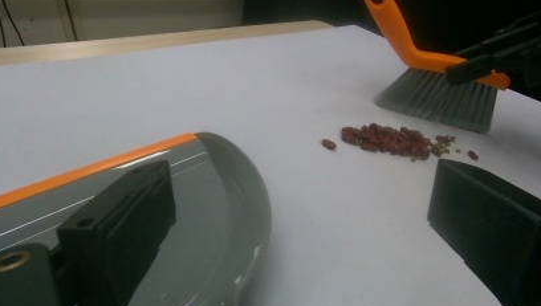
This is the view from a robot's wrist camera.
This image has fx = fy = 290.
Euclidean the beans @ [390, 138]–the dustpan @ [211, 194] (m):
0.202
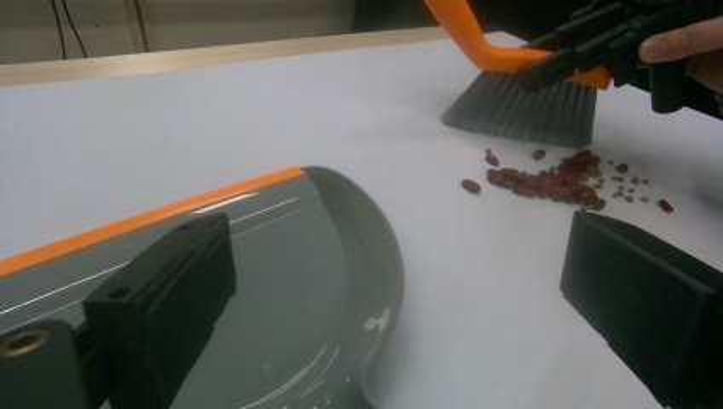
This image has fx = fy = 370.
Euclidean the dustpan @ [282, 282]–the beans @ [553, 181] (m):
0.233
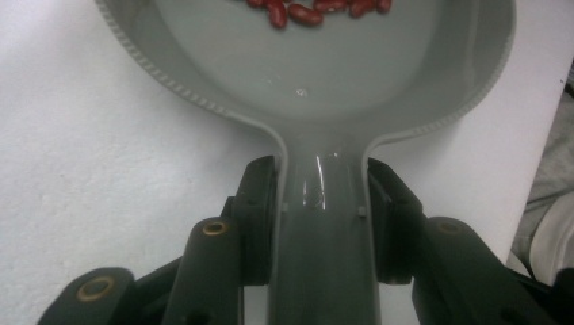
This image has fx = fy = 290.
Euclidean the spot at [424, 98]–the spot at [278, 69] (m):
0.060
